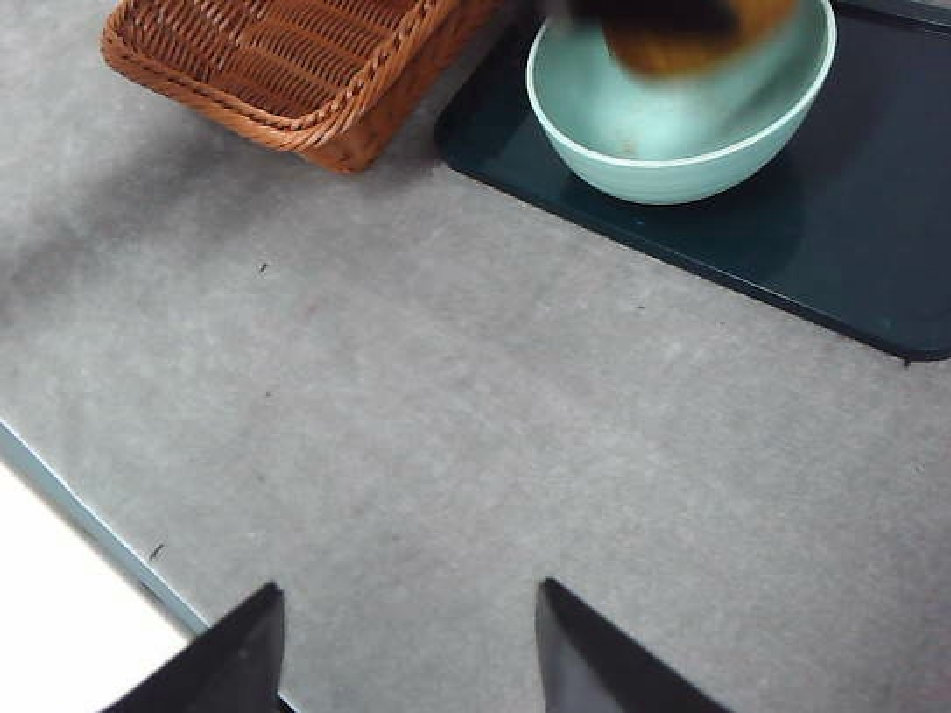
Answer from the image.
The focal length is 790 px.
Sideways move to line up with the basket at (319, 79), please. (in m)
Just about 0.050m to the left.

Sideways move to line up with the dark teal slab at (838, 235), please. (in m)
Just about 0.179m to the right.

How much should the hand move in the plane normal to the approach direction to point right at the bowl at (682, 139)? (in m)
The gripper should go 0.129m to the right and 0.060m up.

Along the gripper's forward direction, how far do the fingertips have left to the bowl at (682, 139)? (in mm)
290mm along the approach axis.

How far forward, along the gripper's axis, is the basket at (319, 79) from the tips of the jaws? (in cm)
39.3cm ahead.

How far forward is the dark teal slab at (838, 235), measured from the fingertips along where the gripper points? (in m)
About 0.231m along the axis.

